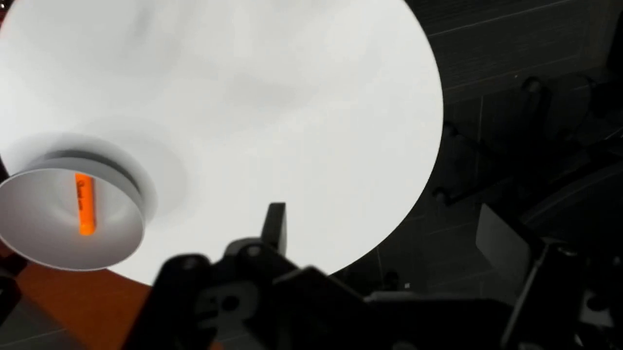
| deeper object, the spot at pixel column 573, row 46 vs the spot at pixel column 11, row 16 | spot at pixel column 573, row 46 |
| the spot at pixel column 115, row 179 observed depth (cm) | 44.7 |
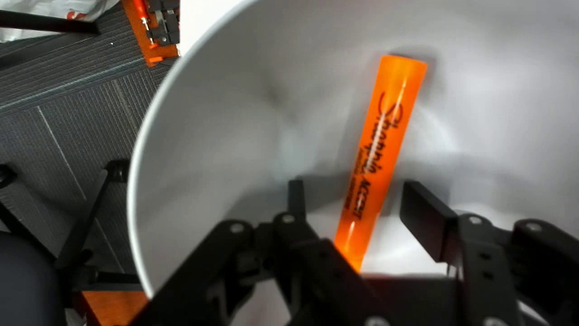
| deeper object, the spot at pixel column 100, row 60 vs the spot at pixel column 472, row 103 | spot at pixel column 100, row 60 |
| the spot at pixel column 205, row 33 observed depth (cm) | 8.2 |
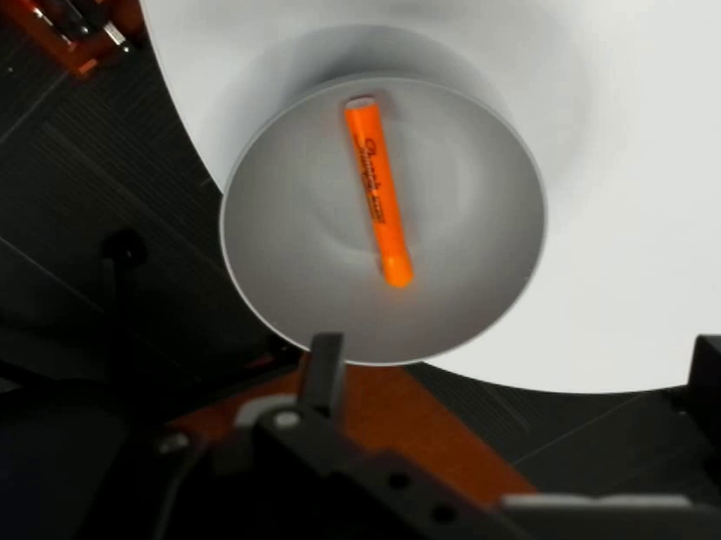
| deeper object, the spot at pixel column 449, row 325 vs the spot at pixel column 166, row 523 | spot at pixel column 449, row 325 |
| the spot at pixel column 336, row 469 observed depth (cm) | 9.3 |
